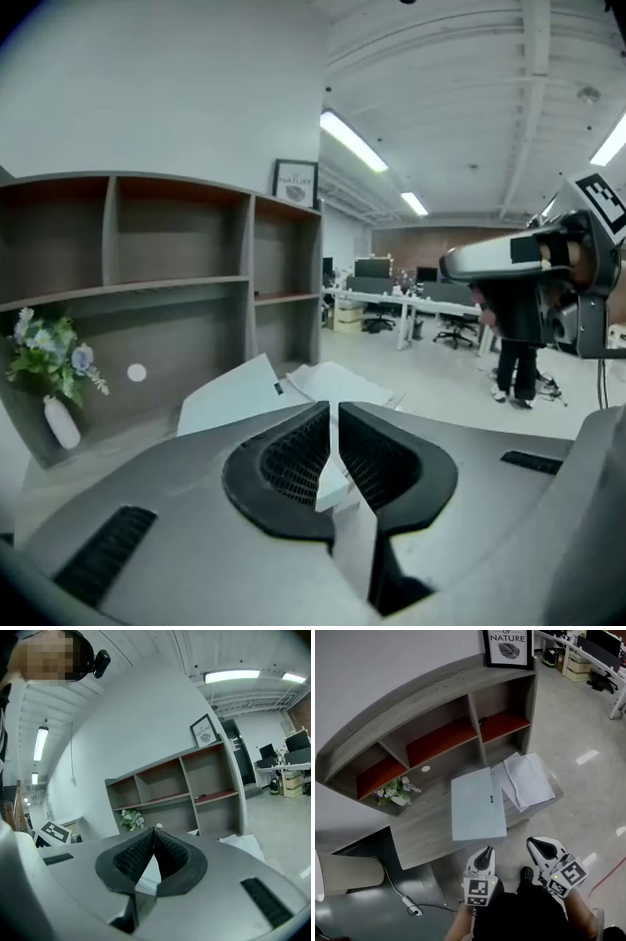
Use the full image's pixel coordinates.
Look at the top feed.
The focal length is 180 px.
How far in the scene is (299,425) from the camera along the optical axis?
0.260 feet

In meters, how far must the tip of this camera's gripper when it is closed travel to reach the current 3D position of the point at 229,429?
0.068

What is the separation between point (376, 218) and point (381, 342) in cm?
381.9

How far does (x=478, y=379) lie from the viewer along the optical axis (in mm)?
1535

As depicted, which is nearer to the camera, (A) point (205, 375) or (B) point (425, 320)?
(A) point (205, 375)

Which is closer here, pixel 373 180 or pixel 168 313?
pixel 168 313

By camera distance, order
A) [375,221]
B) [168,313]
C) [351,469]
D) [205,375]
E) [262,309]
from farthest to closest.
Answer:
[375,221], [262,309], [205,375], [168,313], [351,469]

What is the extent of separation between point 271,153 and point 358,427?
0.776 meters

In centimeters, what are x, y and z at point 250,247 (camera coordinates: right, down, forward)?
(-15.7, -16.0, 43.4)

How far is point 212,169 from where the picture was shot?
420 mm

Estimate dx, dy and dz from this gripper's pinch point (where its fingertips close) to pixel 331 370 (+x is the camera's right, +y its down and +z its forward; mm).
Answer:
(47, 158, 539)

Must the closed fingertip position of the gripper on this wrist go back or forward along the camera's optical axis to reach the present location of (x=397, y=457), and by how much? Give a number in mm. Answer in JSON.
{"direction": "back", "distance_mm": 50}

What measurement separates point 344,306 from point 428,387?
2.131 m

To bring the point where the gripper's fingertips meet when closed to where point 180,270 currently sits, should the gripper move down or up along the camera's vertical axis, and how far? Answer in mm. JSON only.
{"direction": "up", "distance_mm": 165}

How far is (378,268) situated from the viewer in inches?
103.16

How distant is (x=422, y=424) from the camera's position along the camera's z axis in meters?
0.070

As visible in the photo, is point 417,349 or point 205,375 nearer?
point 205,375

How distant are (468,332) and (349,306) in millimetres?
2411

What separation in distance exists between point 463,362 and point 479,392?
72.2cm

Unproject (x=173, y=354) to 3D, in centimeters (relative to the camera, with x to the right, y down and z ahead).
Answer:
(-38.9, 11.6, 44.9)

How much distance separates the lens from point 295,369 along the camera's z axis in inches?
26.26

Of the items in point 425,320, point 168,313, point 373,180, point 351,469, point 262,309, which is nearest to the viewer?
point 351,469

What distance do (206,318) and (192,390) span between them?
227 millimetres

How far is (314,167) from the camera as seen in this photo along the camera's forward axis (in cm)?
55.7

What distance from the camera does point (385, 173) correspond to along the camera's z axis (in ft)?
8.609

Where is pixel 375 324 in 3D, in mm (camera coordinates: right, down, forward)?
(1246, 234, 3521)

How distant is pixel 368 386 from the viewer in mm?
536
